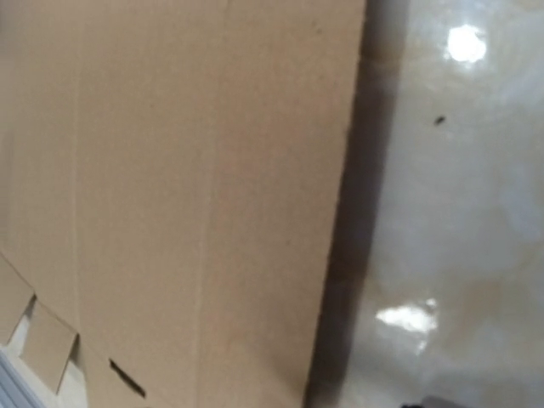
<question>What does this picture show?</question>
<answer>A blurry close view shows a large piece of creased brown cardboard with slots and flaps at the lower left, beside a shiny, pale surface reflecting bright light.</answer>
<question>camera to the spot seen at x=187, y=187 distance pls
(Unit: inches) Roughly is fine. Just the number.</question>
<answer>5</answer>
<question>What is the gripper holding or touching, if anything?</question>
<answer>Nothing that can be seen</answer>
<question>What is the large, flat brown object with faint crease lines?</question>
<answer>It is a sheet of cardboard, like a flattened box.</answer>
